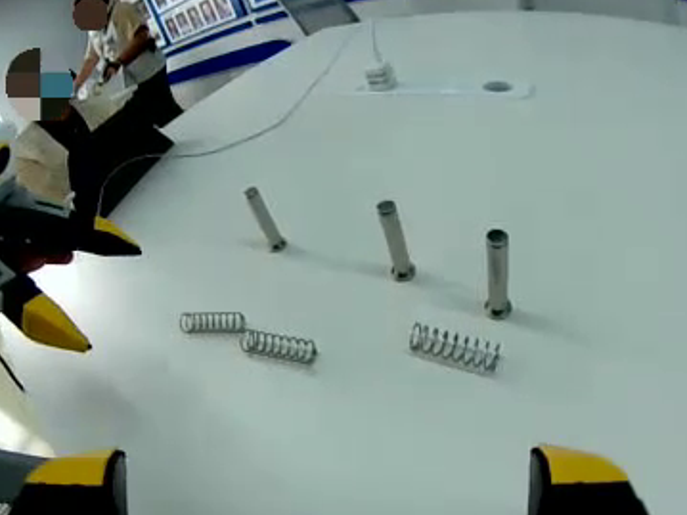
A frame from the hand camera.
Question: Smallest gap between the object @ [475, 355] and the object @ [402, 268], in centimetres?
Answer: 4.9 cm

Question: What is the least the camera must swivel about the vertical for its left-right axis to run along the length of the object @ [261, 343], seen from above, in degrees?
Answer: 21°

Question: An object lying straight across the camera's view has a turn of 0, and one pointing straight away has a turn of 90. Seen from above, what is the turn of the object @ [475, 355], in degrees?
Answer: 32°

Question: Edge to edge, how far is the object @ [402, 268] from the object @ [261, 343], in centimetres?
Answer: 7.0 cm

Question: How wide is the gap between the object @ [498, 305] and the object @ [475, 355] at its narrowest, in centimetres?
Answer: 2.2 cm

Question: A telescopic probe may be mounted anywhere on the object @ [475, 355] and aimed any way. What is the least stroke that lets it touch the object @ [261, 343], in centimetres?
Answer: 5.7 cm

